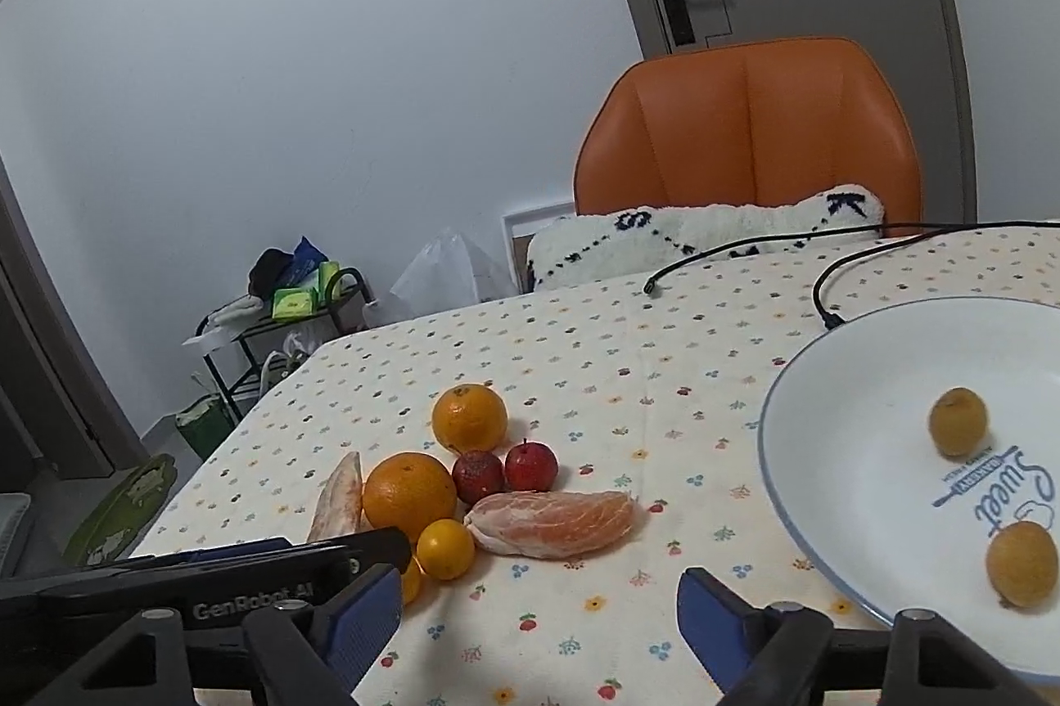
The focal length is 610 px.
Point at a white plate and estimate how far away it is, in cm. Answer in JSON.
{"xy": [899, 523], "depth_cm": 19.2}
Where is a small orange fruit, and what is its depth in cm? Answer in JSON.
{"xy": [468, 419], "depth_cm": 30.1}
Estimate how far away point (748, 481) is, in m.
0.24
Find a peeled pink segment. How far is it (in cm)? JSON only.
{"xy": [509, 523], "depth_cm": 23.6}
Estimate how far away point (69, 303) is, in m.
2.02
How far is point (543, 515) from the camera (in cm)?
23.3
